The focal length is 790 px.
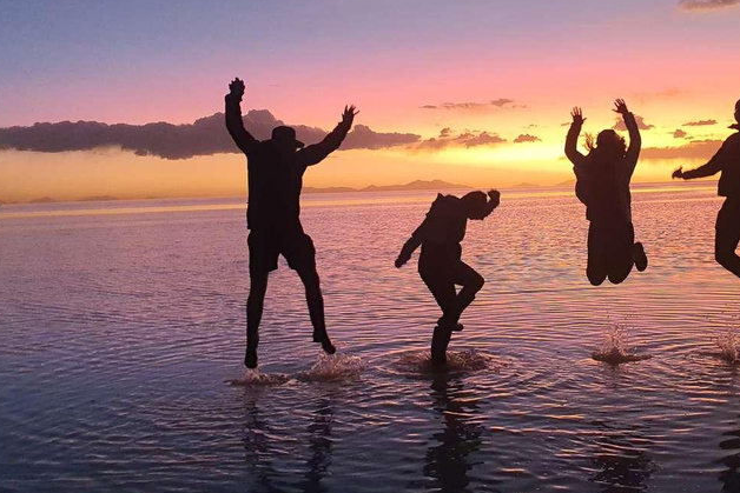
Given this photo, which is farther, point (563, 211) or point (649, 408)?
point (563, 211)

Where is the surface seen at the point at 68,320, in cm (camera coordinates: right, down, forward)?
(-668, 165, 1775)

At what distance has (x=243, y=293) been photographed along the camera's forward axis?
22070mm

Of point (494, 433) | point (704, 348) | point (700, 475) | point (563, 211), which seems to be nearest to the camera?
point (700, 475)

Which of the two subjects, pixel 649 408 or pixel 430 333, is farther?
pixel 430 333

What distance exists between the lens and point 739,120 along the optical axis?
10.5 m

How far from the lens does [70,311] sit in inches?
759

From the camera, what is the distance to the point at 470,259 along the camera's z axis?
2945 cm

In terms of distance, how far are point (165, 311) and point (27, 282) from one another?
10054 mm

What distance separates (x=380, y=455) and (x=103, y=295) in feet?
54.3

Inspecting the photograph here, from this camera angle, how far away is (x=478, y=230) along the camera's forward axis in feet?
158

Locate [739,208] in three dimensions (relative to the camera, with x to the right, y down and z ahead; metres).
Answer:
(5.16, -0.53, 10.80)

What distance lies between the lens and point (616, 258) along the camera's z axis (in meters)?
10.6

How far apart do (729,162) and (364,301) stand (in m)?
10.1

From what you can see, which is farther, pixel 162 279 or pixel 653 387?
pixel 162 279

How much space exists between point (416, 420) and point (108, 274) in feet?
72.3

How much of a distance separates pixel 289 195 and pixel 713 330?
783 cm

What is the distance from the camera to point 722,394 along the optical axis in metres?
9.19

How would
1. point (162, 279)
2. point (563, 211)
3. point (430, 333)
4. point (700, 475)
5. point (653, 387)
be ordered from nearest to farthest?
point (700, 475) < point (653, 387) < point (430, 333) < point (162, 279) < point (563, 211)

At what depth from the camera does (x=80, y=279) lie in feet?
89.1

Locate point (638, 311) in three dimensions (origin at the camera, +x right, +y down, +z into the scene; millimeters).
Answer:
(5437, 1316, 15784)

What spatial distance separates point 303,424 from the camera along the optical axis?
29.3 ft

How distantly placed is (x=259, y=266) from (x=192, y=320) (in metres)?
7.01
